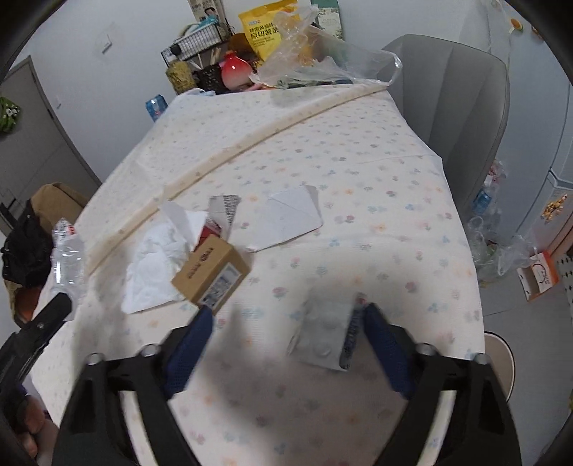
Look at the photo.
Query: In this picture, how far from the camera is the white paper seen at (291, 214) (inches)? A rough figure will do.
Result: 7
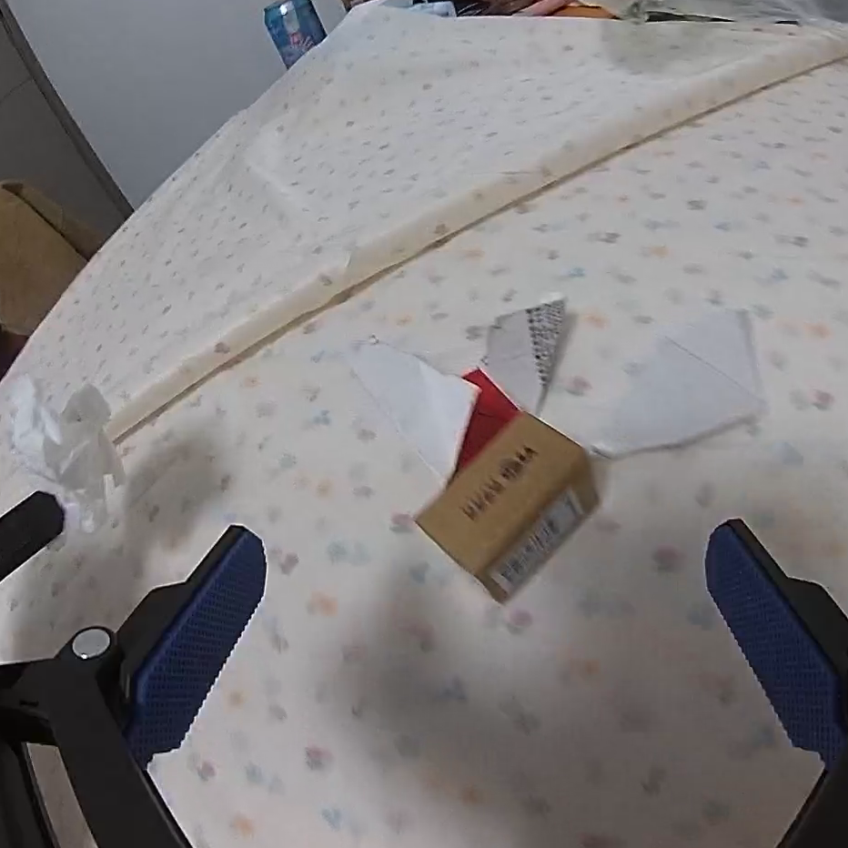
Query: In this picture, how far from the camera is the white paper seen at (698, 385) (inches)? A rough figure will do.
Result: 7
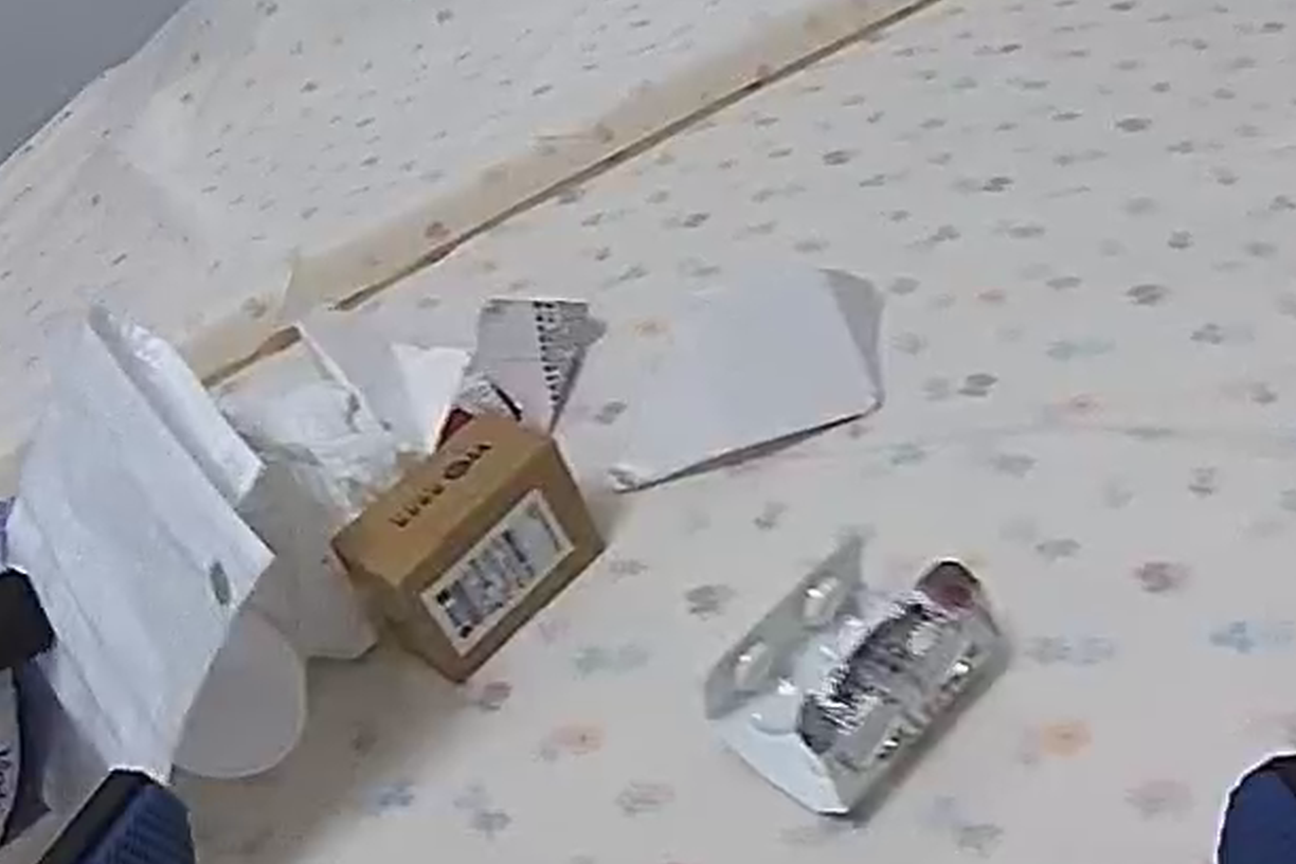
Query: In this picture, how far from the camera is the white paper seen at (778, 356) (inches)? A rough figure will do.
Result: 12
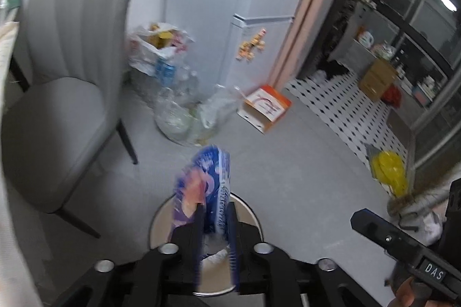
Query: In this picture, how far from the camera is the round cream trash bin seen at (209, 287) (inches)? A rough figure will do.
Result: 15
